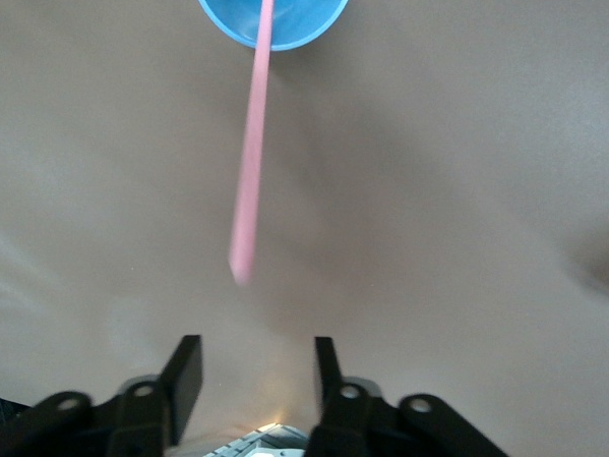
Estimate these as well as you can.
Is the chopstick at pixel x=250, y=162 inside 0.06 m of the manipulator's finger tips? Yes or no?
No
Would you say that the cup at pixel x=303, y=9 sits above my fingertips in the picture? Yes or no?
Yes.
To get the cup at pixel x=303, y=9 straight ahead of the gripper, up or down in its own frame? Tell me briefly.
Go up.
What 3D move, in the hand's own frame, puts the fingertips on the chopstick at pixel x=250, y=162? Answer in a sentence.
The gripper should go 0.4 cm left, 8.1 cm up and 0.6 cm forward.
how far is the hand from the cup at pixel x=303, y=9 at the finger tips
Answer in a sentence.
From the end effector fingertips to the cup at pixel x=303, y=9 it is 20.2 cm.
